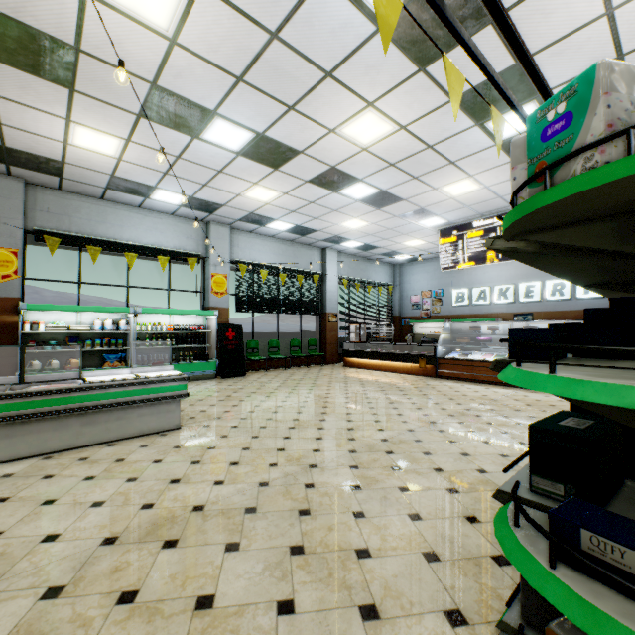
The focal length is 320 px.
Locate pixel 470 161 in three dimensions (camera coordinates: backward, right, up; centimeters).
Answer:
(-665, 321, 327)

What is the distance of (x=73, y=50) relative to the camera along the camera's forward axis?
3996 millimetres

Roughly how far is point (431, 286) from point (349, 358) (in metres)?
6.26

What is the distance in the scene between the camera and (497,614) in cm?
166

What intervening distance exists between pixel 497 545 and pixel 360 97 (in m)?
5.60

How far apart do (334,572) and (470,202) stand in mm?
9341

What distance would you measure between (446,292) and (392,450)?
41.5 feet

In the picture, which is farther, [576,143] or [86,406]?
[86,406]

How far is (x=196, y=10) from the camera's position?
11.5 ft

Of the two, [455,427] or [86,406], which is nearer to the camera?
[86,406]

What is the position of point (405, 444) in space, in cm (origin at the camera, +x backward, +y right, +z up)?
(-409, 113, -164)

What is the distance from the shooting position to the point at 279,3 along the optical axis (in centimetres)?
343

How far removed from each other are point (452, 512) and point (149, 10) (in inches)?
231

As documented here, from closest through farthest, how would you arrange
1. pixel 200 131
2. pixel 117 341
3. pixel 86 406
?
pixel 86 406 < pixel 200 131 < pixel 117 341

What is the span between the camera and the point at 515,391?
25.0 ft

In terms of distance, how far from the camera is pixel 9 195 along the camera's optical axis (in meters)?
7.22

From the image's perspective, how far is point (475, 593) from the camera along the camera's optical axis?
1.79 metres

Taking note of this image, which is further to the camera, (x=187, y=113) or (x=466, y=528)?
(x=187, y=113)

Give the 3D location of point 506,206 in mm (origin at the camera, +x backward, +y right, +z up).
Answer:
(-9117, 5428, 3177)

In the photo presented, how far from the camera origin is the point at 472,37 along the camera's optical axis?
3828 mm

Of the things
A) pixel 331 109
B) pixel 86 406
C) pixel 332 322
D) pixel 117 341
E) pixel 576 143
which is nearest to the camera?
pixel 576 143

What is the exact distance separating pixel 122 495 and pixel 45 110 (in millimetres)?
6012

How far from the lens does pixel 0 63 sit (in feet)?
13.8
